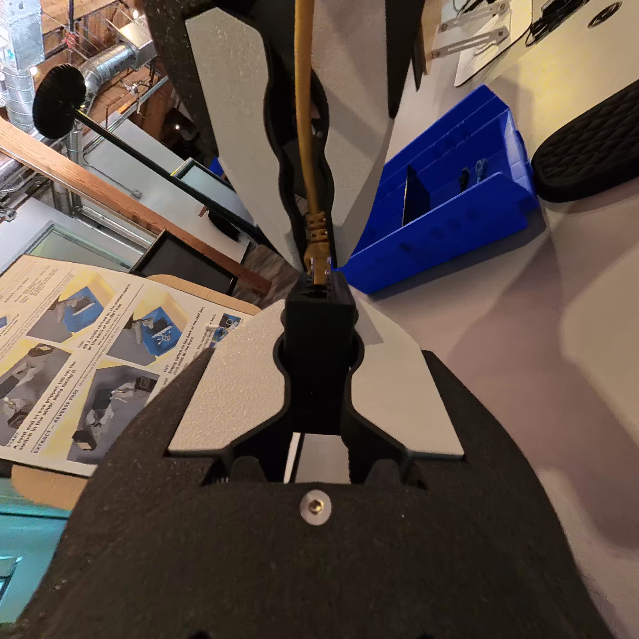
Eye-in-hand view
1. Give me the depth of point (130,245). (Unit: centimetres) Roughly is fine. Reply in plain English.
The z-distance from the camera to point (130,245) is 418 cm.
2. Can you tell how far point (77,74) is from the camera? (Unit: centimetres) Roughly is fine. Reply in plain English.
Measured from the camera, point (77,74) is 147 cm away.
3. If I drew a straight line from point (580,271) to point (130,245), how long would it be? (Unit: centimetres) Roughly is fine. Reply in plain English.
Straight-line distance, point (580,271) to point (130,245): 518 cm.
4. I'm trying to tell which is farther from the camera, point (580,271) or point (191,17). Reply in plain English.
Checking point (580,271) against point (191,17), the farther from the camera turns out to be point (580,271).
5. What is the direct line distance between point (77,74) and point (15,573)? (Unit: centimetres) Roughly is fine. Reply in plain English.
The distance of point (77,74) from point (15,573) is about 771 cm.
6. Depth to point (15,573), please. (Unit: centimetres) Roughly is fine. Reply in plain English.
Along the camera's viewing axis, point (15,573) is 468 cm out.
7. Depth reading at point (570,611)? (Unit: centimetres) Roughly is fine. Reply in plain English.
The camera is separated from point (570,611) by 4 cm.
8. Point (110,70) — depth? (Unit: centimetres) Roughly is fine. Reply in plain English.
The depth at point (110,70) is 325 cm.
